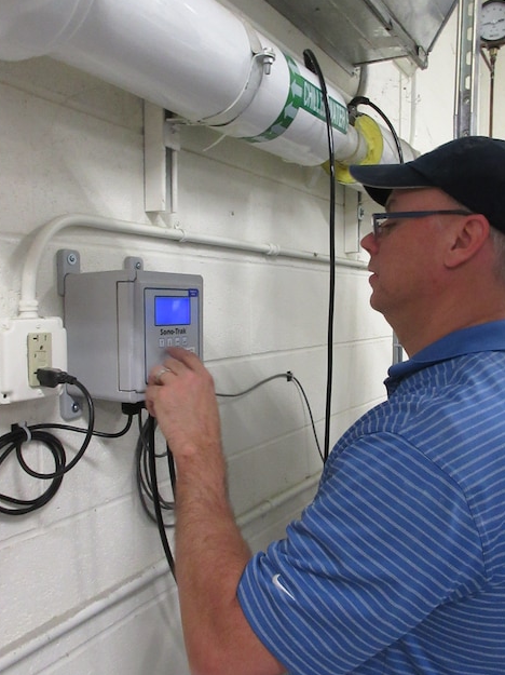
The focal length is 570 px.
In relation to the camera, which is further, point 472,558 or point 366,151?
point 366,151

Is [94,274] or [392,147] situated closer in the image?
[94,274]

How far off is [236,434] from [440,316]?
633mm

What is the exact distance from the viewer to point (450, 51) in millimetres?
2613

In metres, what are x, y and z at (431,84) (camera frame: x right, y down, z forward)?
(0.75, -1.06, 2.37)

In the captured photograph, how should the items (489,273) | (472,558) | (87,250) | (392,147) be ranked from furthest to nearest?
1. (392,147)
2. (87,250)
3. (489,273)
4. (472,558)

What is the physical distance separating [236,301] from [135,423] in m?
0.38

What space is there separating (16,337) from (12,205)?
0.68 feet

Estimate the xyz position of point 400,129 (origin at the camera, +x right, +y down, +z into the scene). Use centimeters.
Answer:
(55, -77, 210)

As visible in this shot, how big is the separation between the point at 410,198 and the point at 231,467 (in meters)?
0.72

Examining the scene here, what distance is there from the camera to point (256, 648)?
2.08 feet

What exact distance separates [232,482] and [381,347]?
37.9 inches

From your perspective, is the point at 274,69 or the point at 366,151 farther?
the point at 366,151

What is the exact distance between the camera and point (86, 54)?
0.73 meters

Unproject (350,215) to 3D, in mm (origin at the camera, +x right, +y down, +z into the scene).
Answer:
(309, -385, 1794)

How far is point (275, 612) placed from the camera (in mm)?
622

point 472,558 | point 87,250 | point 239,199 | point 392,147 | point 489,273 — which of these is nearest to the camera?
point 472,558

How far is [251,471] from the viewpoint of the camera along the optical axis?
1.37m

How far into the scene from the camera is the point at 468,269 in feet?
2.64

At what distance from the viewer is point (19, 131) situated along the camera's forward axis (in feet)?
2.79

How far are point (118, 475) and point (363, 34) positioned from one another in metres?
1.24

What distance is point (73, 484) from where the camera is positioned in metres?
0.94

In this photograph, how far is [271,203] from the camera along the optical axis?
141cm
